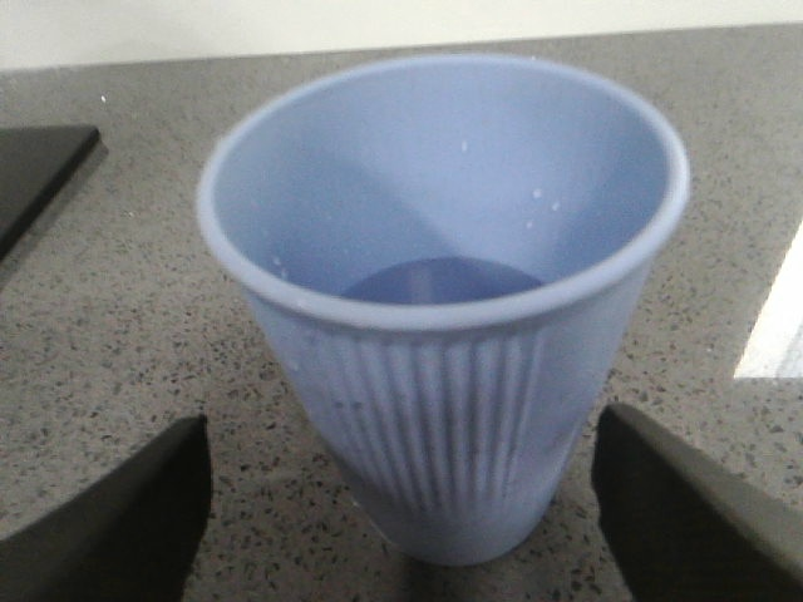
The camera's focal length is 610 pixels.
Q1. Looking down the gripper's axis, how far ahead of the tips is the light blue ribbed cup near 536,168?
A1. 3.9 centimetres

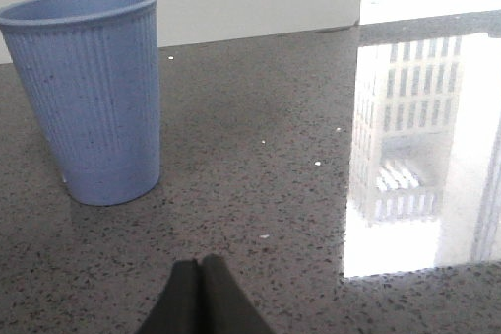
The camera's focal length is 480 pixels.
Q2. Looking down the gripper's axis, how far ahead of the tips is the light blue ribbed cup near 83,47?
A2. 12.6 centimetres

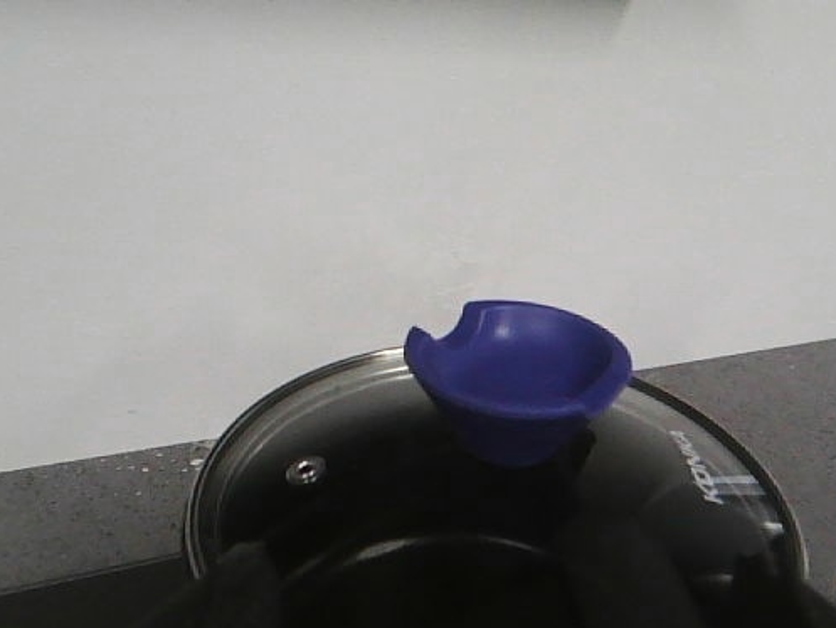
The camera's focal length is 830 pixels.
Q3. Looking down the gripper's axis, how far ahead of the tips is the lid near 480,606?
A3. 7.0 centimetres

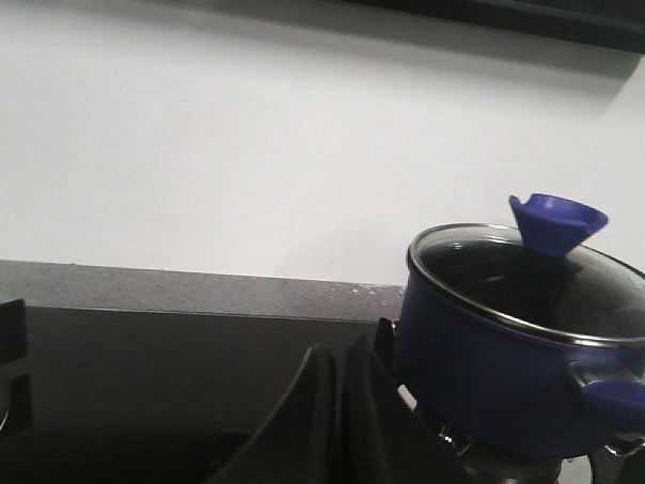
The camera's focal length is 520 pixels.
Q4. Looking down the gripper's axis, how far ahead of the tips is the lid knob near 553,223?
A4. 19.1 centimetres

